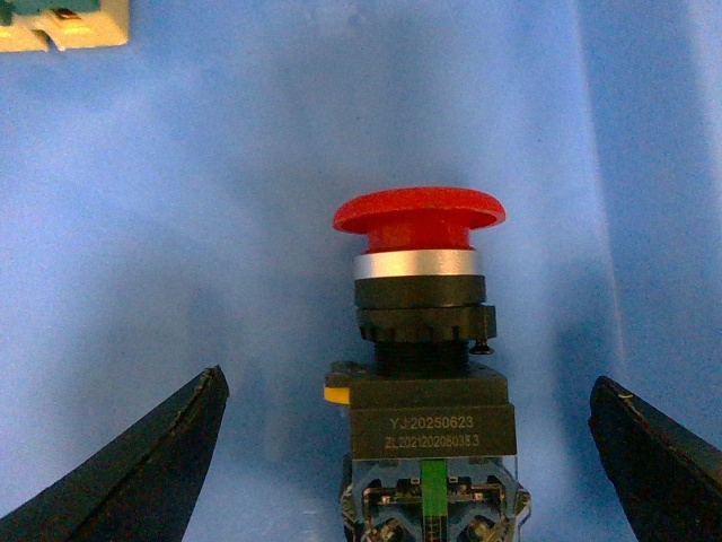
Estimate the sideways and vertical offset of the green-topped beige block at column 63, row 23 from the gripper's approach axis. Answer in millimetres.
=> 87mm to the left, 69mm up
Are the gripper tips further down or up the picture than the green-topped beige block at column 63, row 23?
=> down
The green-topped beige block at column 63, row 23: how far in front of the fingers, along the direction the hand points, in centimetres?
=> 5.8cm
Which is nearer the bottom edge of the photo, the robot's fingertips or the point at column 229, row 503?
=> the point at column 229, row 503
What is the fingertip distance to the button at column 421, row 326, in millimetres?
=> 19mm
